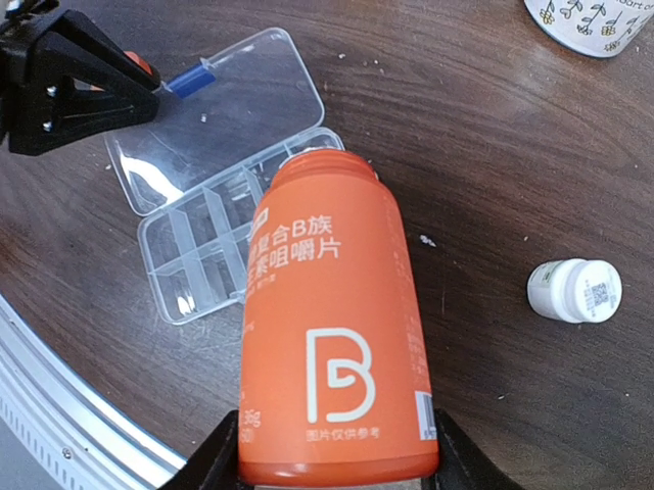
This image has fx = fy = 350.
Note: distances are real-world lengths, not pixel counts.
- Distance of point [238, 32] relative to point [124, 131]?
- Around 10.7cm.
- In terms of depth, which comes first from the camera: point [289, 348] or point [161, 221]?
- Point [289, 348].
- Is the gap between the camera and point [260, 65] smaller than 50cm? Return a boolean.
- True
